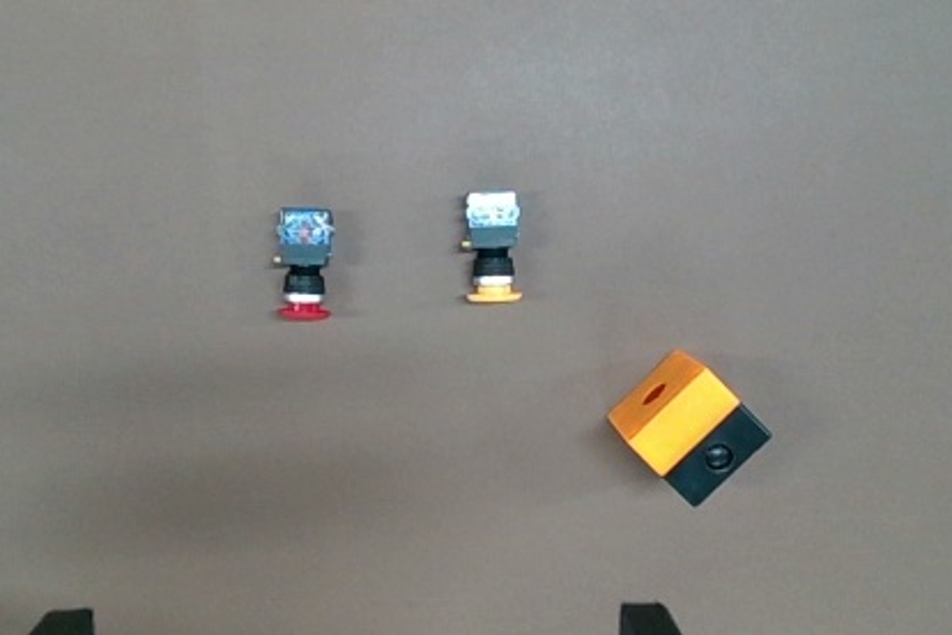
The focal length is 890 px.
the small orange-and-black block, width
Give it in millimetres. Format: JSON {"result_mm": 88}
